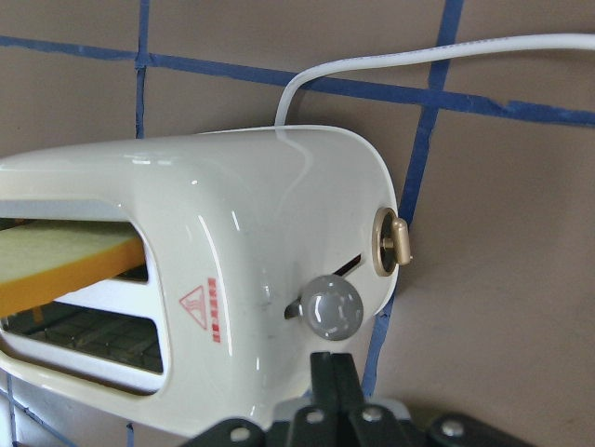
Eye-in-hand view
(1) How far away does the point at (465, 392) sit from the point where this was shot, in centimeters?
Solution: 28.6 centimeters
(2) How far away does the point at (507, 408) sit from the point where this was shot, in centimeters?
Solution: 27.5 centimeters
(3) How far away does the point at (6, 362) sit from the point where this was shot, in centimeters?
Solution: 24.1 centimeters
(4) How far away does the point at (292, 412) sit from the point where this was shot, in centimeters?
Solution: 12.7 centimeters
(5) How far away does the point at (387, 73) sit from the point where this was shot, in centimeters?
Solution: 26.6 centimeters
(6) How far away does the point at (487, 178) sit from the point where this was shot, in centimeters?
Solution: 25.2 centimeters
